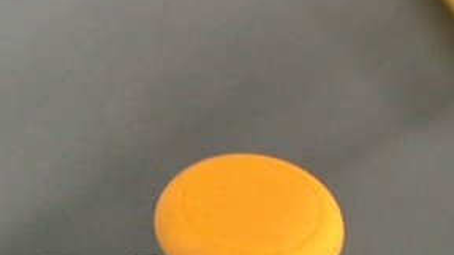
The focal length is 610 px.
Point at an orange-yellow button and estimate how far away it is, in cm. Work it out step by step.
Location: (249, 225)
Opposite edges: (155, 224), (342, 224)
Size in the image = 342 - 155 = 187 px
Physical size: about 3.7 cm
Distance from the camera = focal length * physical size / size in the image = 610 * 3.7 / 187 = 12.1 cm
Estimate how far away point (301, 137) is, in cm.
29.9
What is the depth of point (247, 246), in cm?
11.6
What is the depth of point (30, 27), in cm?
27.1
